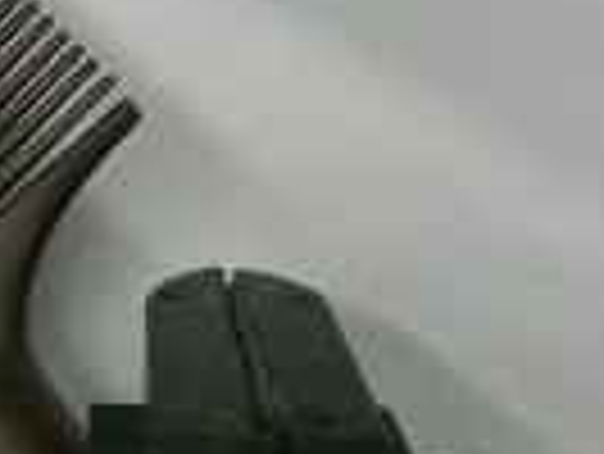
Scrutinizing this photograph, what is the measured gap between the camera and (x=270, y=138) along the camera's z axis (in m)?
0.12

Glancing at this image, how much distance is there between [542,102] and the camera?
12.6 centimetres

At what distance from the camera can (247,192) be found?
121 millimetres

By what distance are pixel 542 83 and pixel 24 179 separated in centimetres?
6.6

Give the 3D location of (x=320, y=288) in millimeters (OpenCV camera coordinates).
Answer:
(2, 7, 117)

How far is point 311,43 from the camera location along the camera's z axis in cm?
12.8

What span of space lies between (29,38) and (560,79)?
64 millimetres

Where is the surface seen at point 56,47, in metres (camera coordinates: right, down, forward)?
(-0.026, -0.019, 0.104)

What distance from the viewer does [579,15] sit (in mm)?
130

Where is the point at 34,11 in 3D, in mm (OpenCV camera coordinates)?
(-30, -24, 107)

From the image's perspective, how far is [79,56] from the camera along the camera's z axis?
0.12 metres

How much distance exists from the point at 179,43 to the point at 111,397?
0.163 ft

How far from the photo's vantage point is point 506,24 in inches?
5.11

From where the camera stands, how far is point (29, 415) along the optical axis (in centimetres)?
8.6

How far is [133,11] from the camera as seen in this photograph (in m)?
0.13
